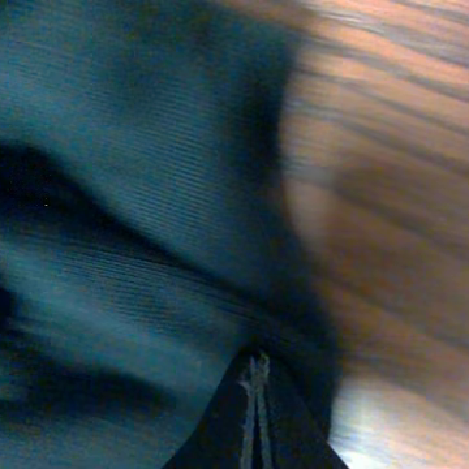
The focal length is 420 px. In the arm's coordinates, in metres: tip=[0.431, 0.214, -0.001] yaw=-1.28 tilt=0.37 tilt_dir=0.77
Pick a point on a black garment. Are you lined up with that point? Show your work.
Black garment: pixel (72, 258)
Going straight down, the gripper lands at: (260, 372)
Error right in the picture ≈ -0.048 m
Error up in the picture ≈ 0.027 m
Picture right, in the arm's axes = (cos(yaw), sin(yaw)) = (cos(-1.28), sin(-1.28)) = (0.287, -0.958)
Picture up, in the arm's axes = (-sin(yaw), cos(yaw)) = (0.958, 0.287)
Move = error right × picture right + error up × picture up = -0.048 × (0.287, -0.958) + 0.027 × (0.958, 0.287) = (0.012, 0.054) m
Target = tip + move = (0.431, 0.214) + (0.012, 0.054) = (0.443, 0.268) m
Length of the move = √(0.012² + 0.054²) = 0.055 m
Lined up (within 0.02 m)? 0.055 ≥ 0.02, so no
